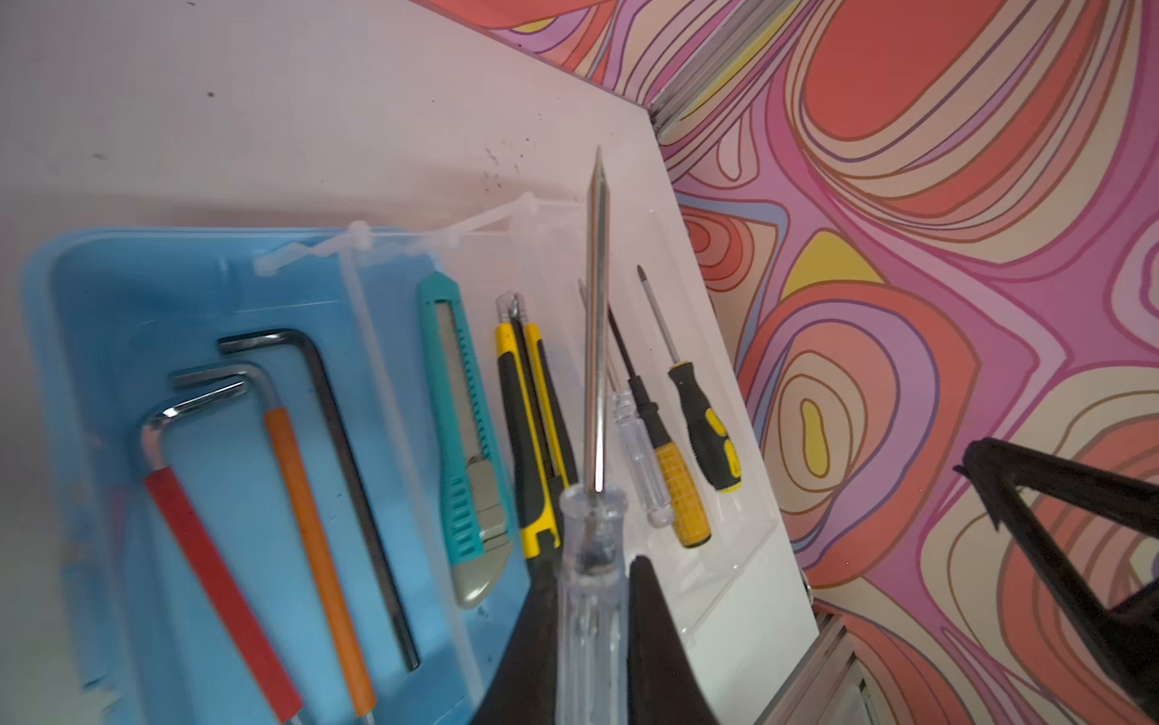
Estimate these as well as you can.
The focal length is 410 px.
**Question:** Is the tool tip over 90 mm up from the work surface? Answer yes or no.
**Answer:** yes

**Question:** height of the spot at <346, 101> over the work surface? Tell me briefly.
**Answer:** Its height is 0 mm.

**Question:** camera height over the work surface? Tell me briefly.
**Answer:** It's 290 mm up.

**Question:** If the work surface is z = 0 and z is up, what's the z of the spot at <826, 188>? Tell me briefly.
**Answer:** It's 162 mm up.

